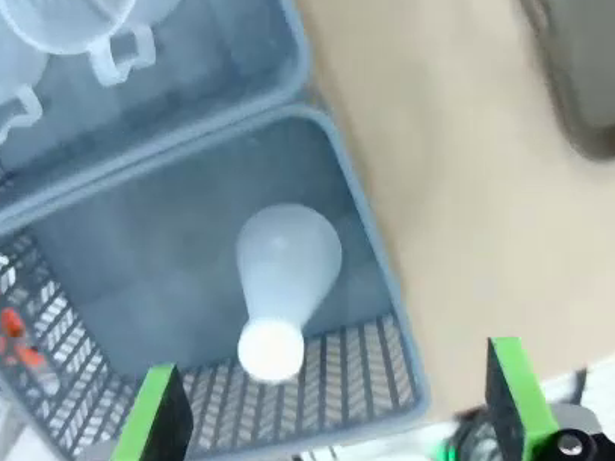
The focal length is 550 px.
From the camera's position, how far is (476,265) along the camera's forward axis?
1.470 feet

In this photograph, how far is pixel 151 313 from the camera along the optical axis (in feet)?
1.566

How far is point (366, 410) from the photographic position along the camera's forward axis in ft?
1.227

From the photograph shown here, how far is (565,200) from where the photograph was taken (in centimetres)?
41.9

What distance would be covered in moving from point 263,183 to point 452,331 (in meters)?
0.215

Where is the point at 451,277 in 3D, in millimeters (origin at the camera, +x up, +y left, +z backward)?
(-40, -122, -454)

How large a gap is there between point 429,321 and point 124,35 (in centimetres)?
34.7

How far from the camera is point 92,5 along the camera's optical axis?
1.209 feet

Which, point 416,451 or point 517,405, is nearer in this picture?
point 517,405

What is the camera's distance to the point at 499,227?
433mm

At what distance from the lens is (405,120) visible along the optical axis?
0.402 m

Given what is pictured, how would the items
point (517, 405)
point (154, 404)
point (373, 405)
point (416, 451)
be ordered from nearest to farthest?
point (517, 405) → point (154, 404) → point (373, 405) → point (416, 451)

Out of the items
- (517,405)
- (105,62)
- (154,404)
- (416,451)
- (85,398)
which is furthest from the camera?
(416,451)

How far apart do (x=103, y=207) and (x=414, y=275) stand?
0.268 meters

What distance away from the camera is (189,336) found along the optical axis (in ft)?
1.593

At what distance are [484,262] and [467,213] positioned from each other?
4.8 cm

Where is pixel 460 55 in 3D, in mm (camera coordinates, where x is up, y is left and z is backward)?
(128, -113, -379)

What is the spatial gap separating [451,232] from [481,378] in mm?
161

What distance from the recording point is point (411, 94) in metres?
0.394

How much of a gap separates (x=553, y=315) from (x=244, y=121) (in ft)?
1.134

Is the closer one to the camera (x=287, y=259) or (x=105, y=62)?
(x=105, y=62)

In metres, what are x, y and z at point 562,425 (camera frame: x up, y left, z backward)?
(-0.040, -0.052, -0.099)
